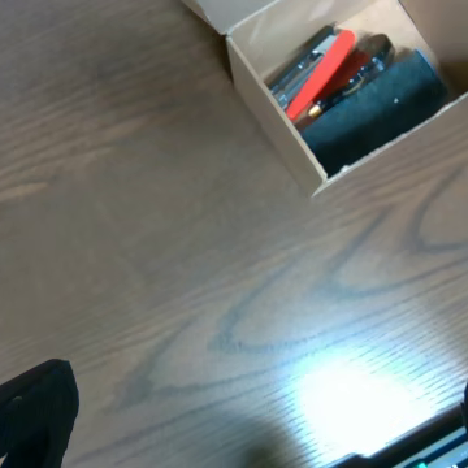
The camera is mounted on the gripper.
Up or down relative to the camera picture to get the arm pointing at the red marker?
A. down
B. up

B. up

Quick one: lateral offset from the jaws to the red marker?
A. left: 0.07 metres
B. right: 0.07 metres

B. right: 0.07 metres

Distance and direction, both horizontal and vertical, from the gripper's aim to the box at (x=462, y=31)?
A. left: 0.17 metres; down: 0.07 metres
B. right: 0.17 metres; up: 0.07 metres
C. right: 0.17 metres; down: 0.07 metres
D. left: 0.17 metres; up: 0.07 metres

B. right: 0.17 metres; up: 0.07 metres

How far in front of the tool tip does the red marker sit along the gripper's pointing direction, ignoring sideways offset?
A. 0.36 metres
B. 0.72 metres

A. 0.36 metres

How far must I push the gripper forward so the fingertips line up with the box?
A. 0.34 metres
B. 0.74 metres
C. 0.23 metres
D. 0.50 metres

A. 0.34 metres

